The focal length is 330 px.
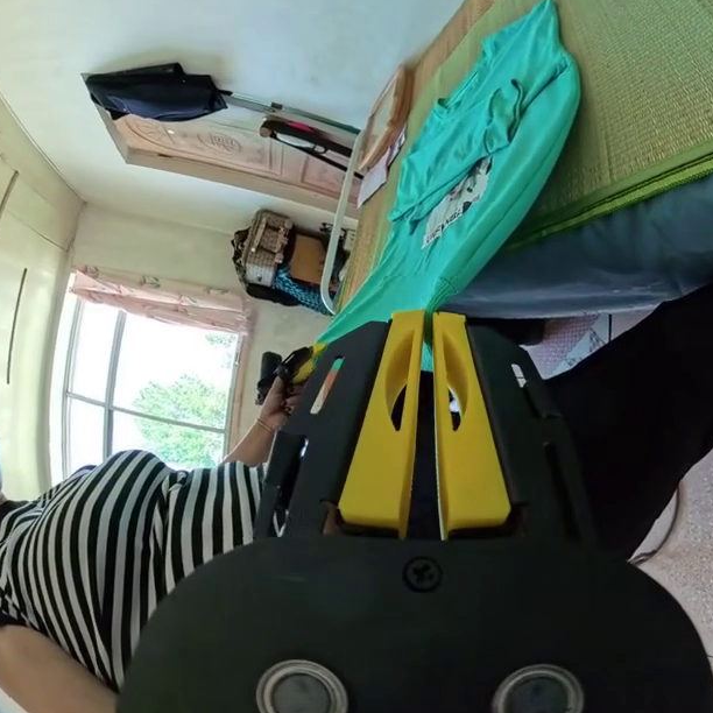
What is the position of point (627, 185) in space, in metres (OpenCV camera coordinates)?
(0.270, -0.173, 0.225)

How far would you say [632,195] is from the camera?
22.2 centimetres

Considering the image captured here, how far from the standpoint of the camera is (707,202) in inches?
6.27

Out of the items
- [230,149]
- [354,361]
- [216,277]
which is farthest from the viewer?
[216,277]

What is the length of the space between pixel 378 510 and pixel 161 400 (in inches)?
166.20

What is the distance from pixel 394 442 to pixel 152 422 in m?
4.32

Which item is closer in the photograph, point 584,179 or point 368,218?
point 584,179

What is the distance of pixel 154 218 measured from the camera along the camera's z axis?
127.41 inches

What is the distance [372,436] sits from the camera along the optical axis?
0.08 meters

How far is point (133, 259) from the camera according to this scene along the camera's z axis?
126.59 inches

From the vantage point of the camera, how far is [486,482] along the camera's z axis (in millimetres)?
65

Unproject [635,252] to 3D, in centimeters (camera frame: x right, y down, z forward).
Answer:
(33.4, -12.3, 28.5)

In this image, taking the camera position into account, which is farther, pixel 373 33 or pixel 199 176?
pixel 199 176

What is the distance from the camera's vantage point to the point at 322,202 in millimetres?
2674

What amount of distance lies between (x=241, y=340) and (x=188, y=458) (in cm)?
158.3

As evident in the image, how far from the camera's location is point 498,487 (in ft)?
0.21

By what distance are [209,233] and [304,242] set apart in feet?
4.04

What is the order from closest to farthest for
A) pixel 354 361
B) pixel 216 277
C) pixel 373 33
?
pixel 354 361 → pixel 373 33 → pixel 216 277

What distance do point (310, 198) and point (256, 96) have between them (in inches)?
46.83

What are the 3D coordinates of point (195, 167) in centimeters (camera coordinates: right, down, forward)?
(-144.1, -152.4, 235.2)

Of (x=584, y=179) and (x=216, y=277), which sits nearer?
(x=584, y=179)

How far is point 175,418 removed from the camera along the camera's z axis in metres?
3.62

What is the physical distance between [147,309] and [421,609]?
3.99 m
